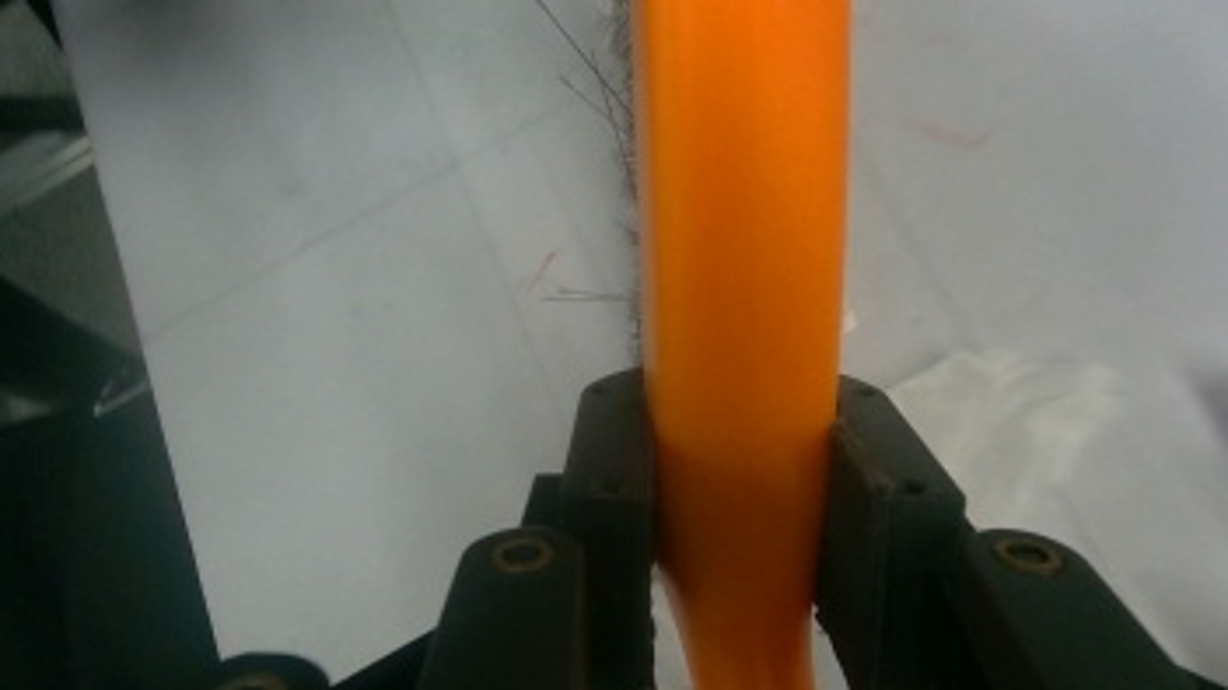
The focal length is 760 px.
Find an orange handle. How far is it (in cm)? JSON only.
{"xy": [739, 33], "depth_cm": 7.7}
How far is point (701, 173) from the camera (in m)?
0.081
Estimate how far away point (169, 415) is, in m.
0.210
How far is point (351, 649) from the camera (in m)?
0.186
